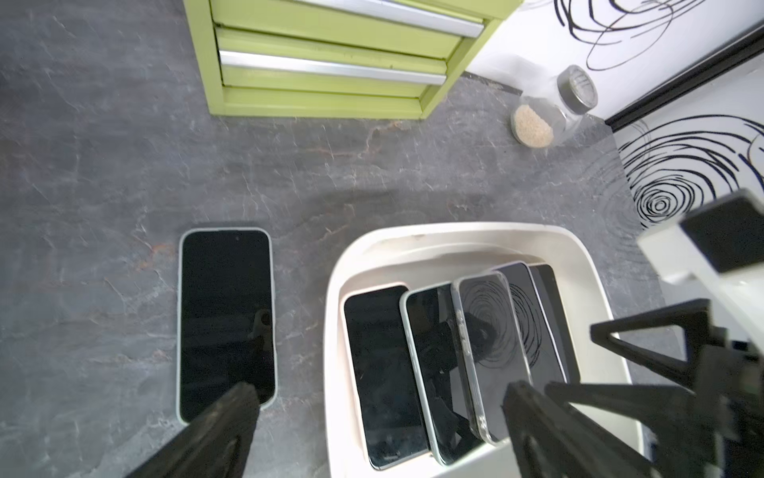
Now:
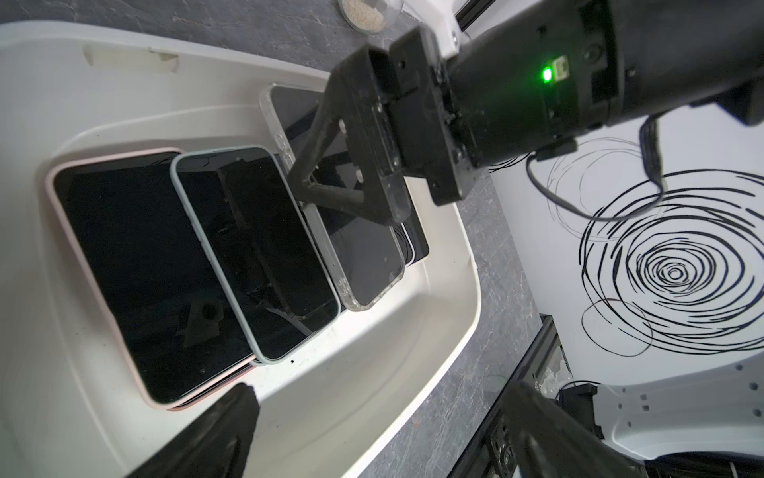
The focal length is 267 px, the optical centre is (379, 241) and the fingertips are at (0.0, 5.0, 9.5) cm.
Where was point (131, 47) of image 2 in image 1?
[404, 236]
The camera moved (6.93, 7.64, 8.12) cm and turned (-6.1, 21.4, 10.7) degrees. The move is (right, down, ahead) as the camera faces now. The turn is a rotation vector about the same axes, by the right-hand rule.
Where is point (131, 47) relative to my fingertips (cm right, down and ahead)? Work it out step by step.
In image 1: (404, 236)
Lens distortion: small
Without the rotation = (404, 236) rotated by (6.1, -21.4, -10.7) degrees = (298, 211)
Parallax in x = 298 − 131 = 167 px
Pixels from centre = 298 − 379 = -81 px
Depth = (focal length × move right − pixels from centre × move ahead) ÷ parallax = (267 × 6.93 − (-81) × 8.12) ÷ 167 = (1850.31 − (-657.72)) ÷ 167 = 2508.03 ÷ 167 = 15.0 cm
Right of the camera ≈ -14.0 cm
Down from the camera ≈ -10.2 cm
Offset = (right, down, depth) − fingertips = (-14.0, -10.2, 15.0) − (0.0, 5.0, 9.5) = (-14.0, -15.2, 5.5) cm
Between the fingers? no
